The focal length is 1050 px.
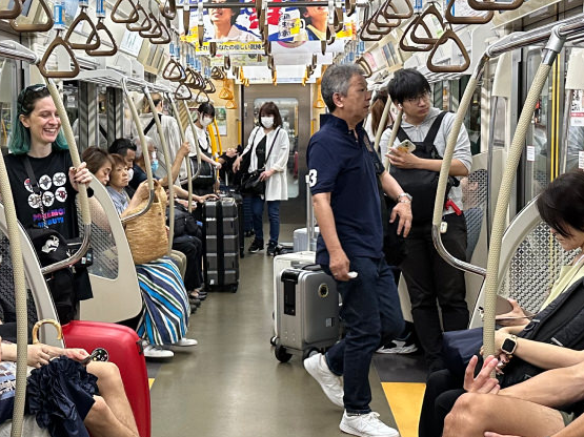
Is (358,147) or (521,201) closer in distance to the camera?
(358,147)

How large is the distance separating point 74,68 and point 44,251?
2.97 ft

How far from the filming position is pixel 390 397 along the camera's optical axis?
19.5 feet

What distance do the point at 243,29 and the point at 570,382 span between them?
13.6m

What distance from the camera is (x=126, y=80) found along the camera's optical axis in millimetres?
7170

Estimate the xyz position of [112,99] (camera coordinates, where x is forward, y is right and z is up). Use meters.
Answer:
(10.97, -1.90, 1.26)

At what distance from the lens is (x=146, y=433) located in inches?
182

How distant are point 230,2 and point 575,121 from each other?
4.86 m

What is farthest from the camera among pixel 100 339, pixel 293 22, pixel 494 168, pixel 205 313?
pixel 293 22

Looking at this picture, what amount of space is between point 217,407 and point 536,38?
2832 millimetres

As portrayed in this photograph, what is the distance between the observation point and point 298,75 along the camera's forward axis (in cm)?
1812

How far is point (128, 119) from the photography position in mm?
11582

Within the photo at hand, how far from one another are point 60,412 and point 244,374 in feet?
10.2

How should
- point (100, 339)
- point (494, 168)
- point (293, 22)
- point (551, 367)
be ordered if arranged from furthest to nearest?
point (293, 22), point (494, 168), point (100, 339), point (551, 367)

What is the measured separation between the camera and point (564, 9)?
5.76 meters

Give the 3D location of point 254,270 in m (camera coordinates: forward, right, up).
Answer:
(11.71, -0.43, -0.58)

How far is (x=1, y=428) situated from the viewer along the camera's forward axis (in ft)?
11.4

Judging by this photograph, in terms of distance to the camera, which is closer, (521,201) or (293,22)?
(521,201)

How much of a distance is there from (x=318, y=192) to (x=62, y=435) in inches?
84.0

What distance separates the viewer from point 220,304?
9298 mm

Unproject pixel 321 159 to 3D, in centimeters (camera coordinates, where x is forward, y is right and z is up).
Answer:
(522, 14, 29)

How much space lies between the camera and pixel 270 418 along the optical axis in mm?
5512
